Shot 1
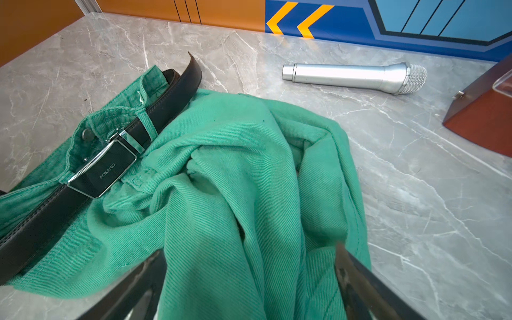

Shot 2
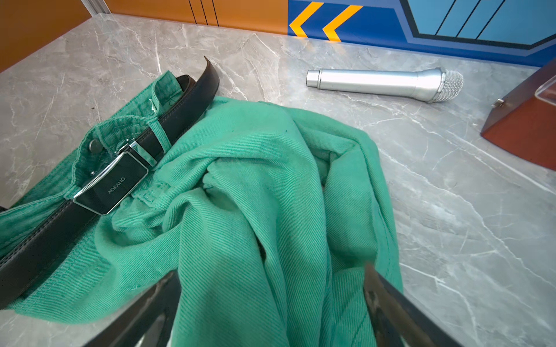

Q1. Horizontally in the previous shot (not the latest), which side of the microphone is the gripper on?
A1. left

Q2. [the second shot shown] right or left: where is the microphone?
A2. right

